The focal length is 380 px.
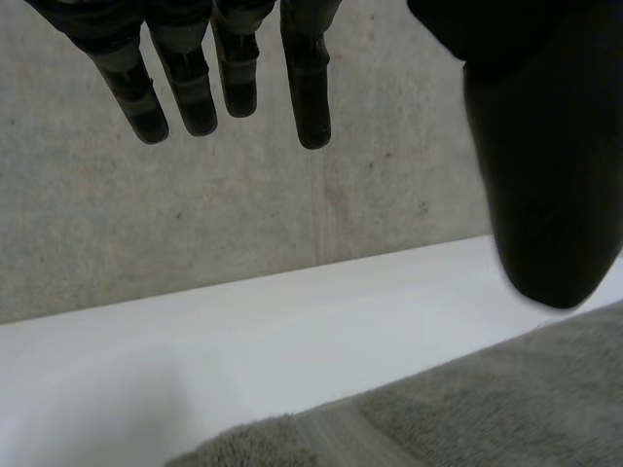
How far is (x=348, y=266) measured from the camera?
23.46 inches

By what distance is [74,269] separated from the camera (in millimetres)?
450

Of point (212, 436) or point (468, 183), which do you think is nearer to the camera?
point (212, 436)

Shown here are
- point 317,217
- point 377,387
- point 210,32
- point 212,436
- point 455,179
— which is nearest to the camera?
point 212,436

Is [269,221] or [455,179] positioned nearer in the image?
[269,221]

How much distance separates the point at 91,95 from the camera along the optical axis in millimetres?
438

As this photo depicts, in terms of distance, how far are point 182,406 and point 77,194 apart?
0.289 meters

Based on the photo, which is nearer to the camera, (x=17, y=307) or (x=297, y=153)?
(x=17, y=307)

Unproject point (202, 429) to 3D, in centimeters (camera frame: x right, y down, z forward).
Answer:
(-8.1, 14.2, 28.0)

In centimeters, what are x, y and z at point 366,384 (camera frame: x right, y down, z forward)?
(4.7, 12.9, 33.0)

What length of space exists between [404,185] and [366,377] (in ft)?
1.329

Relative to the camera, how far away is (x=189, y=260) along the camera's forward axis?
0.510 m

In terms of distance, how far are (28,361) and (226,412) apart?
0.207 m

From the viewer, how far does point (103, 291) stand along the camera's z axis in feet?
1.531

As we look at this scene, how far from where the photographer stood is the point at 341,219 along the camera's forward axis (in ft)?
2.011

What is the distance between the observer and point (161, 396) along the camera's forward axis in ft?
1.021

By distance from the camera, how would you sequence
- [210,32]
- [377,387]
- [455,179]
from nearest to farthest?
[377,387], [210,32], [455,179]

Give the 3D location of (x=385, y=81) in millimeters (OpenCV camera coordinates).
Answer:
(120, -254, 621)

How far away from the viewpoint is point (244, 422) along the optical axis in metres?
0.286

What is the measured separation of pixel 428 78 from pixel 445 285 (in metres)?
0.369

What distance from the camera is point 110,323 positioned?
0.425m

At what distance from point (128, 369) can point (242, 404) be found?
120 mm

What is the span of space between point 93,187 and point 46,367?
207mm
